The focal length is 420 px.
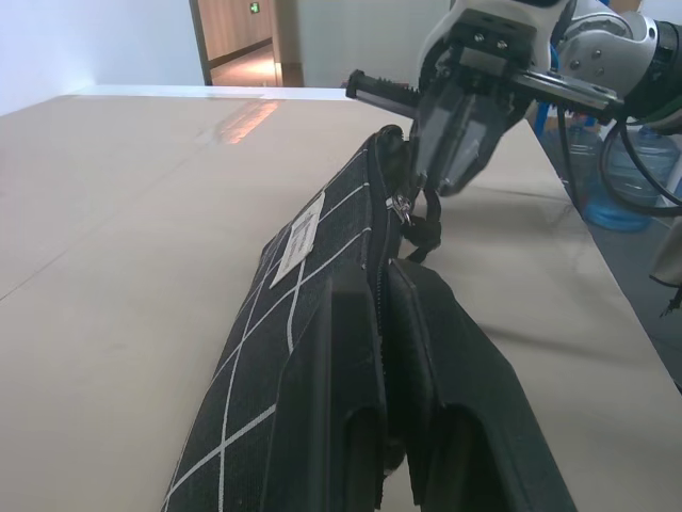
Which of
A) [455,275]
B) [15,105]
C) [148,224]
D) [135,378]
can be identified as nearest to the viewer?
[135,378]

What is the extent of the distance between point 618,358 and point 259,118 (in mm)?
515

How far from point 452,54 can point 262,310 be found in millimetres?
142

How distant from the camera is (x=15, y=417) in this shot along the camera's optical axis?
19.7 cm

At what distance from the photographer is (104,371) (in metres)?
0.22

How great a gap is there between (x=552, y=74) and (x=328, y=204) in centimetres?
12.1

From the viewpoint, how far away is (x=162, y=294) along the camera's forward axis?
0.27 metres

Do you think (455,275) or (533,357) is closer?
(533,357)

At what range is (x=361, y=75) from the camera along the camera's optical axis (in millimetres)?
225

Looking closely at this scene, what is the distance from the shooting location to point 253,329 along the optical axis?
16.3 centimetres

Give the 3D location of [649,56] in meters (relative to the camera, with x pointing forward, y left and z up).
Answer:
(0.258, -0.190, 0.124)

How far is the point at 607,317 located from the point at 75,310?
1.047 feet

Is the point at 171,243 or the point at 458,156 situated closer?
the point at 458,156

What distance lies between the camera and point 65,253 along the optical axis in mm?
319

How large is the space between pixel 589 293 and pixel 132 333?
27.3 cm

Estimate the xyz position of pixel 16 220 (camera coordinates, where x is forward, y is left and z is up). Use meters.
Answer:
(0.370, 0.290, 0.032)

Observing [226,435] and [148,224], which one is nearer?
[226,435]

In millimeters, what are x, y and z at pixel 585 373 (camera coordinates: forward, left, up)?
(204, -119, -58)

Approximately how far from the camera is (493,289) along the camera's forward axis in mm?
260

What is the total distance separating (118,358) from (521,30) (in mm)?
257

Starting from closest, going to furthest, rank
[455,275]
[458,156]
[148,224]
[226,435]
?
[226,435] < [458,156] < [455,275] < [148,224]

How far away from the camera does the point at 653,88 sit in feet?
0.90

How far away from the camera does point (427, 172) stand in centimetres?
15.7
